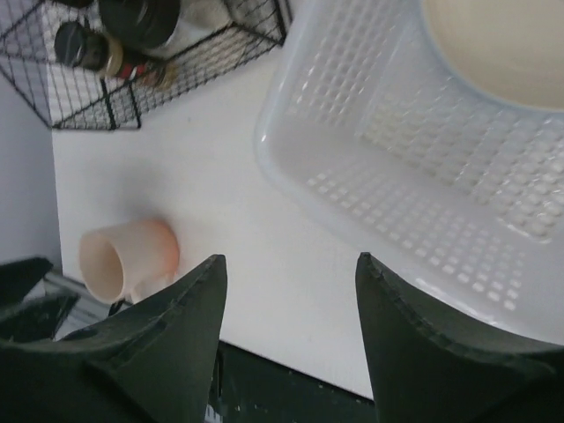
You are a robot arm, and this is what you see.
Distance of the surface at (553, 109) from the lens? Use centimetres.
23.8
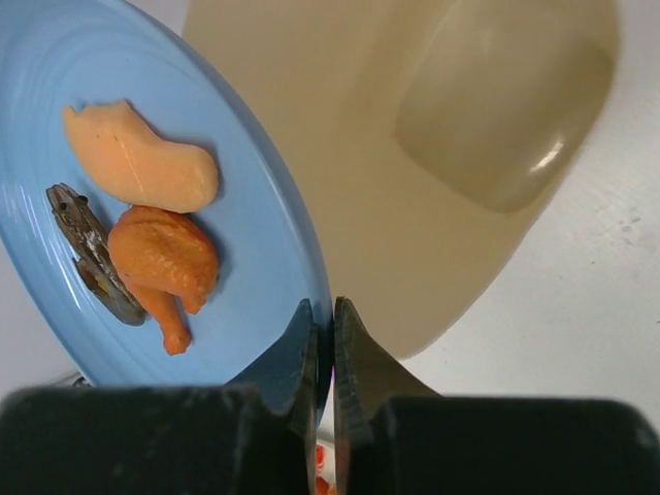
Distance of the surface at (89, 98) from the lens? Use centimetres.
16.2
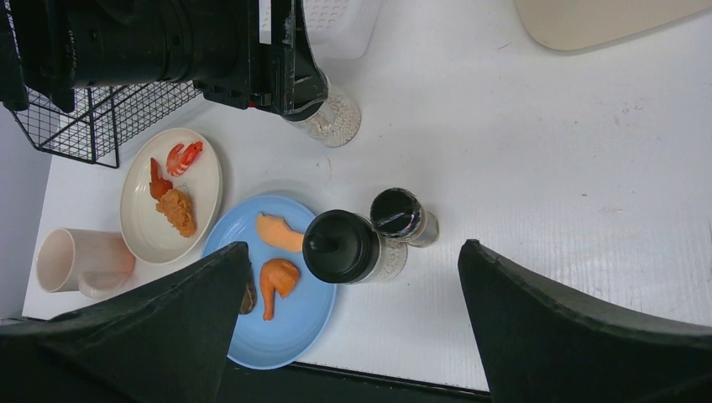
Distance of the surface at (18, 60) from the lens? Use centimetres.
16.9
